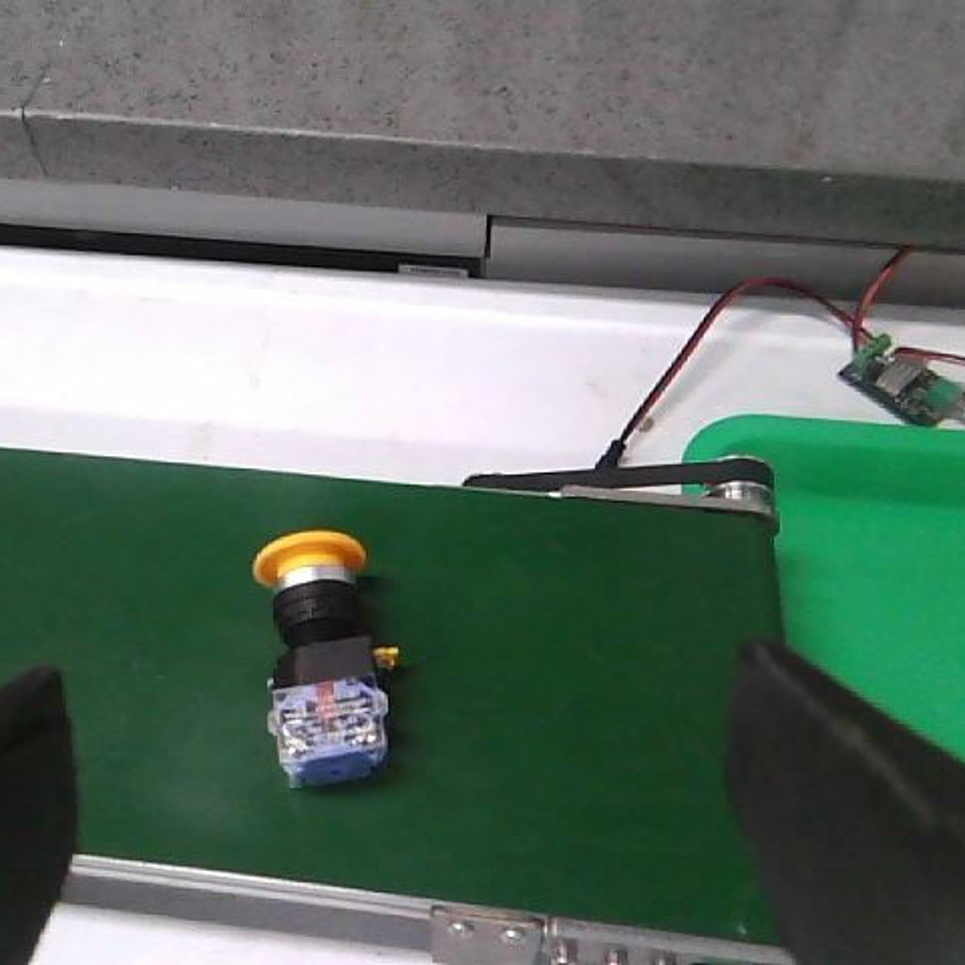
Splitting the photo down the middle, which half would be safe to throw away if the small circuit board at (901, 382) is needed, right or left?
left
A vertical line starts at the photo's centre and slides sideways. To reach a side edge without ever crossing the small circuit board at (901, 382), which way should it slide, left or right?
left
